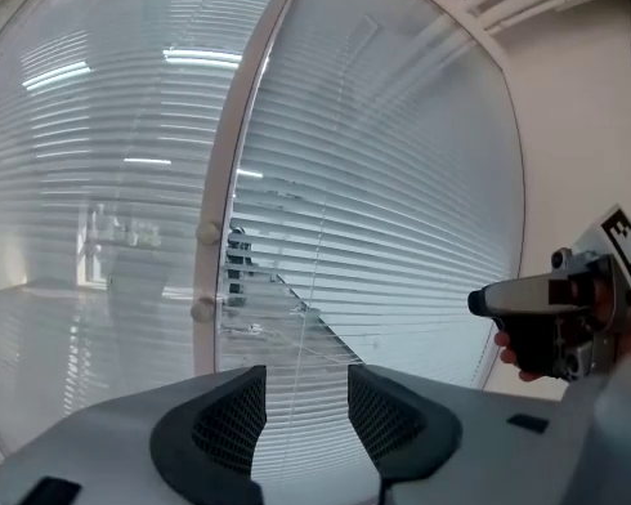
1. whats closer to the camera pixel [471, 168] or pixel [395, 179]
pixel [395, 179]
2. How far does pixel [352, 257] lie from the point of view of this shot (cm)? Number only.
34.9
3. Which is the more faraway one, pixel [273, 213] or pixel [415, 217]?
pixel [415, 217]
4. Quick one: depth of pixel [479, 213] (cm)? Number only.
48.8
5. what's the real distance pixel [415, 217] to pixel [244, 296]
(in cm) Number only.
37.4
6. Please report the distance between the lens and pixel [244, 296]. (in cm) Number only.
28.5
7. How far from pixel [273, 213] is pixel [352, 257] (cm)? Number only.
15.7
